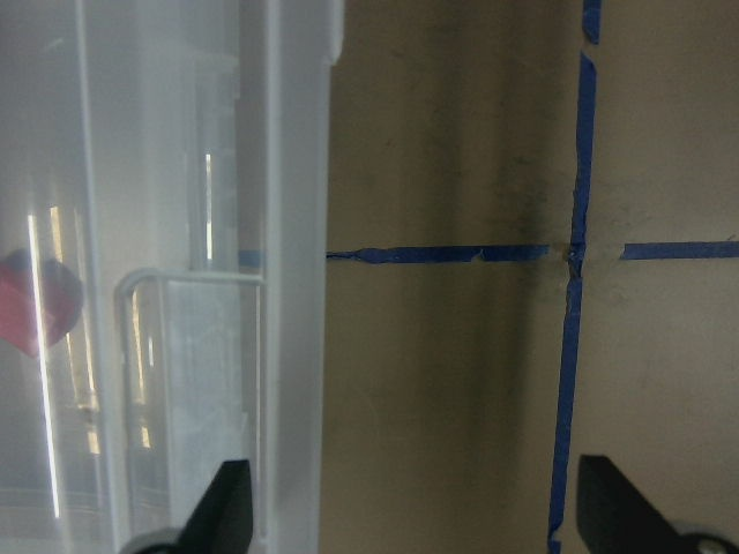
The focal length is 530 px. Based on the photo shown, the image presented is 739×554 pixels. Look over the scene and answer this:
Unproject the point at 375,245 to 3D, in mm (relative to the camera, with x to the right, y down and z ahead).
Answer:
(0, -17, 325)

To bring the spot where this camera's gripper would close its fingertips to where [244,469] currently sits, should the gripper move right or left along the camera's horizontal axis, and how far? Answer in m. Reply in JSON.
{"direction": "left", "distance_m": 0.045}

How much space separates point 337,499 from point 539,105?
11.14 inches

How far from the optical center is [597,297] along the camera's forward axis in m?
0.34

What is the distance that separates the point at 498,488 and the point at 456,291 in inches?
5.62

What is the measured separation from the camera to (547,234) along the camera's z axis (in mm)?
326

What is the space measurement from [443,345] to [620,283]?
117 millimetres

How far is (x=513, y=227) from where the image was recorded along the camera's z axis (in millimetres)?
325

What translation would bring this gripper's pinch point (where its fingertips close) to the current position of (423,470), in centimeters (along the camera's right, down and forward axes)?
(2.1, 7.2, 19.9)

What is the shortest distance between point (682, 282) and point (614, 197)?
7.2 cm

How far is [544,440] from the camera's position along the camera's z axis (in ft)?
1.17

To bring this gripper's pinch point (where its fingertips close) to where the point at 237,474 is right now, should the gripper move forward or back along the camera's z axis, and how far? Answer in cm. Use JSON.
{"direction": "back", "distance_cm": 2.5}

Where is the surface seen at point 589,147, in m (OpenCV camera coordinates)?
(0.126, -0.075, 0.315)

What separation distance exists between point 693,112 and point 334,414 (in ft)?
0.94

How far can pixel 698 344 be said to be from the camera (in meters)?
0.34

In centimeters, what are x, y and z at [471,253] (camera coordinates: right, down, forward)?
(5.8, -1.2, 32.7)

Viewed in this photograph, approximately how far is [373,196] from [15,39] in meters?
0.21

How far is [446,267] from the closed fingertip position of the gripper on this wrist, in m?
0.18

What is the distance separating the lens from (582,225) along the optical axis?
32.5 centimetres

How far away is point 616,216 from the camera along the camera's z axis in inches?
12.78

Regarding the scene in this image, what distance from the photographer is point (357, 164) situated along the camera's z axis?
31.4cm

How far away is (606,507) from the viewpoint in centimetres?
12.7
